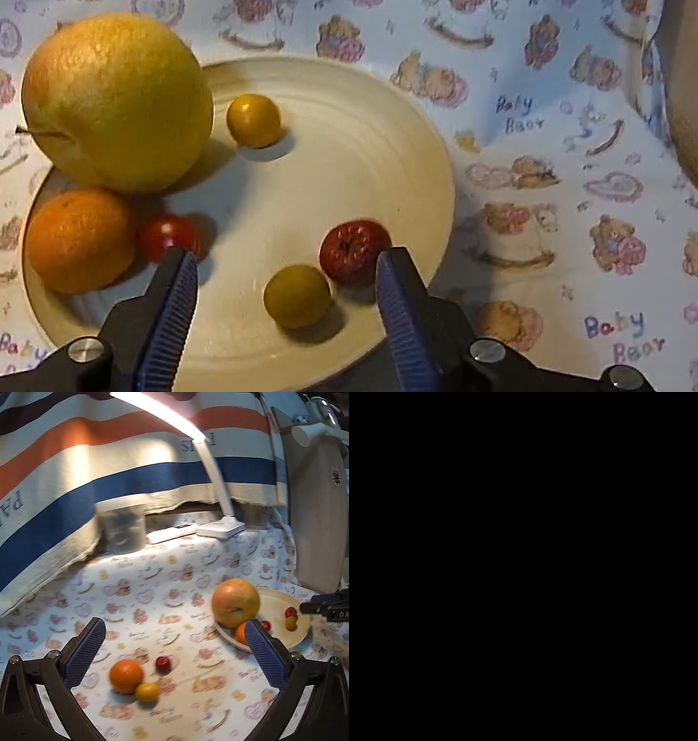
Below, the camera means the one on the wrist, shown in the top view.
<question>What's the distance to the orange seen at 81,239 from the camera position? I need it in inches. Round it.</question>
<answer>7 inches.</answer>
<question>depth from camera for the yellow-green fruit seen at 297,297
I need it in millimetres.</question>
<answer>160 millimetres.</answer>
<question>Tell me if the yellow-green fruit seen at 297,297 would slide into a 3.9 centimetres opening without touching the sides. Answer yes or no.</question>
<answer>Yes.</answer>
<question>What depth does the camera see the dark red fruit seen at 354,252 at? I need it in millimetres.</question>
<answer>169 millimetres.</answer>
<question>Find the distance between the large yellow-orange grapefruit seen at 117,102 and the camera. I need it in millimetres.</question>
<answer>178 millimetres.</answer>
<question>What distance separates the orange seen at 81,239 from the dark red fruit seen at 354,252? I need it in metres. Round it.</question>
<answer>0.11 metres.</answer>
